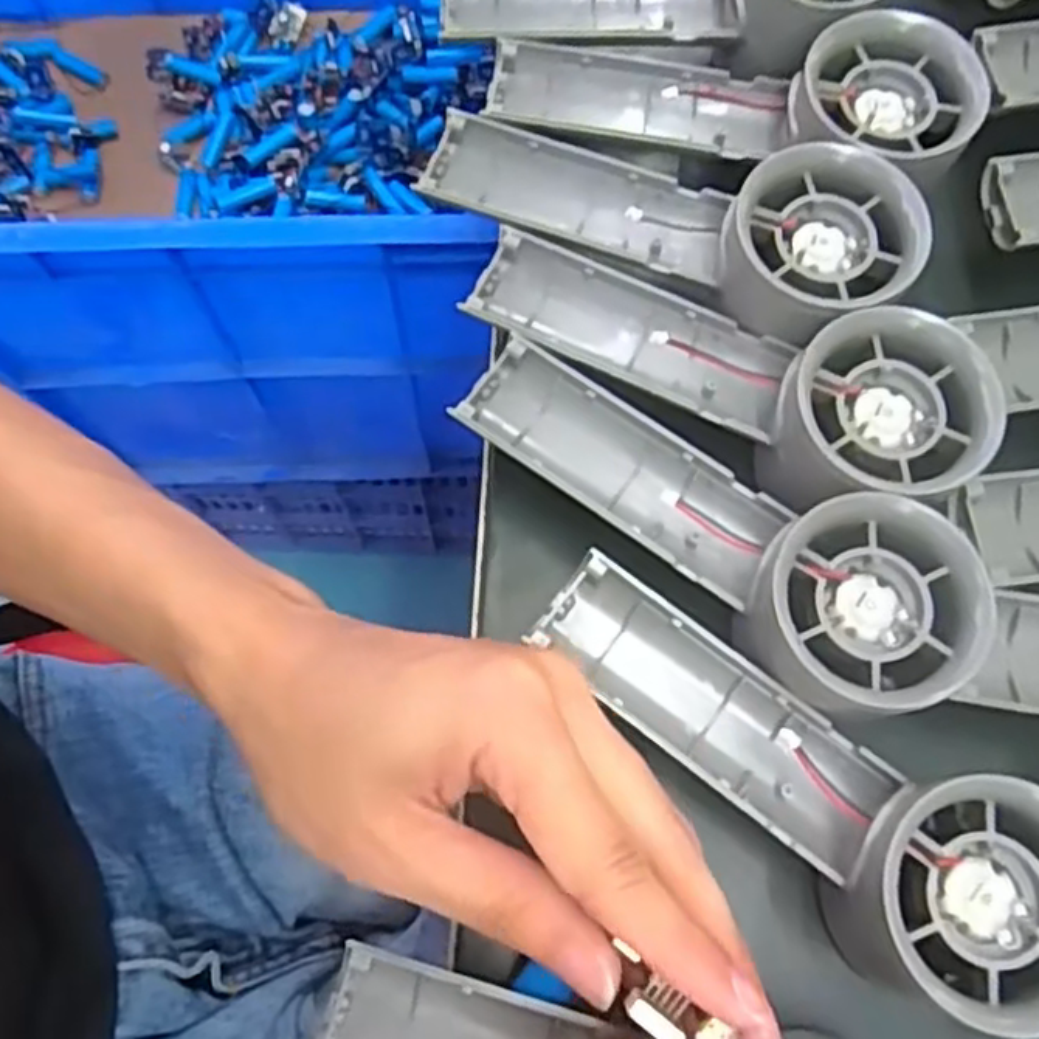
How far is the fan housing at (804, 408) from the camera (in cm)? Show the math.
Endpoints: (461, 308), (1007, 418)
True size: about 17.0 cm
Apparent size = sqrt((1007 - 461)^2 + (418 - 308)^2) = 557 px
Focal length: about 960 px
Distance from the camera = focal length * true size / apparent size = 960 * 17.0 / 557 = 29.3 cm
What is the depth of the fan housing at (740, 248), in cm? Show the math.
Endpoints: (450, 112), (897, 297)
True size: about 15.7 cm
Apparent size = sqrt((897 - 450)^2 + (297 - 112)^2) = 484 px
Distance from the camera = focal length * true size / apparent size = 960 * 15.7 / 484 = 31.1 cm
